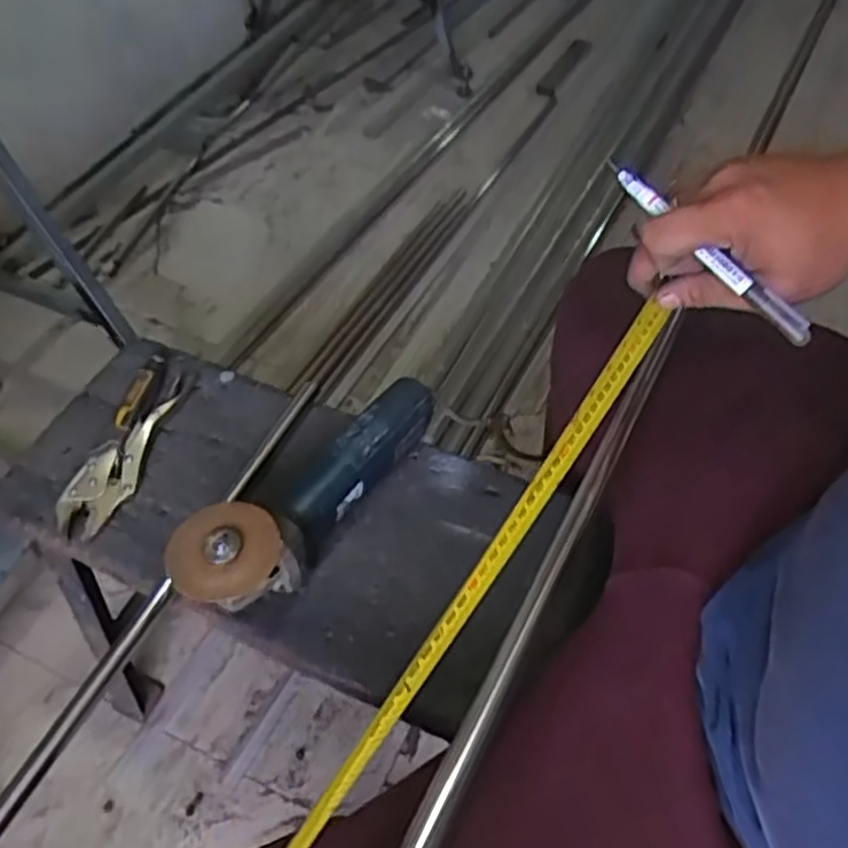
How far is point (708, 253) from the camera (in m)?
0.449
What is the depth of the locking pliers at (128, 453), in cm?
78.9
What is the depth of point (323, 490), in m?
0.660
